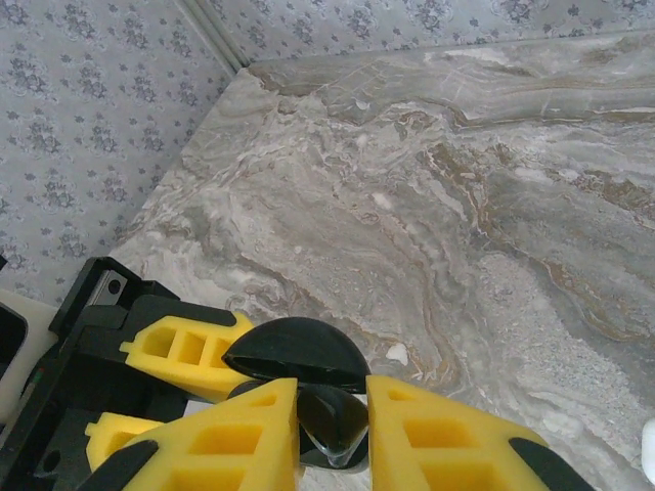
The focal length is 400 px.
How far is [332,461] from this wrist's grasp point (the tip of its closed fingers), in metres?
0.03

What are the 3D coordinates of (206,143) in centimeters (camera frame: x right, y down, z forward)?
(-21.5, -17.9, 69.9)

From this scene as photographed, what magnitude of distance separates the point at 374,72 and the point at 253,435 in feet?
1.99

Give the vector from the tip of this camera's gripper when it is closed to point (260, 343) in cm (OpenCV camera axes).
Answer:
(-2.1, -0.7, 2.3)

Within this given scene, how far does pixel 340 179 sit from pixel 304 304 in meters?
0.17

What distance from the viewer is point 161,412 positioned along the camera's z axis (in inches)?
6.61

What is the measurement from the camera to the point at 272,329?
0.388ft

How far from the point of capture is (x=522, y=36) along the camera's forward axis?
51.6 cm

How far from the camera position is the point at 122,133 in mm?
688

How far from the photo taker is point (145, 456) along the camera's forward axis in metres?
0.06

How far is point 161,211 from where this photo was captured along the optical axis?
25.67 inches

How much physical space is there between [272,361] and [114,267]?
96mm

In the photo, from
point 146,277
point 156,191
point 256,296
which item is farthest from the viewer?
point 156,191

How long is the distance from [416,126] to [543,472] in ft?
1.60

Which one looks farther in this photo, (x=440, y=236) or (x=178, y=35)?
(x=178, y=35)

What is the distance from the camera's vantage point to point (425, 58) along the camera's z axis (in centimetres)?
55.8

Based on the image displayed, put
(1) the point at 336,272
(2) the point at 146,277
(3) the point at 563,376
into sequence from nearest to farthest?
(3) the point at 563,376 → (1) the point at 336,272 → (2) the point at 146,277

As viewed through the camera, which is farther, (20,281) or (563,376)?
(20,281)

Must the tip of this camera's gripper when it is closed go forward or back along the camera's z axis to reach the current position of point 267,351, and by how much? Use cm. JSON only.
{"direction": "forward", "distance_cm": 2.1}

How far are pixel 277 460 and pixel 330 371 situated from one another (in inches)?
1.94

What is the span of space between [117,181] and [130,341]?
65.3 cm

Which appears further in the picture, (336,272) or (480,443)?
(336,272)

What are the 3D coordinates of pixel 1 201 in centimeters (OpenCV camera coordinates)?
(-47.4, -6.5, 57.3)

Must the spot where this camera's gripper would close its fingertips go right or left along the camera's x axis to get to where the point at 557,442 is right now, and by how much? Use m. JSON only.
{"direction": "right", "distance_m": 0.161}

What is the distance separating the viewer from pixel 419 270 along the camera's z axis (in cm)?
39.6

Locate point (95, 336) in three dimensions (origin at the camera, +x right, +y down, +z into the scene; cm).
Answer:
(-8.2, 3.2, 14.0)

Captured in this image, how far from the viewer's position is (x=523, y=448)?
0.06 metres
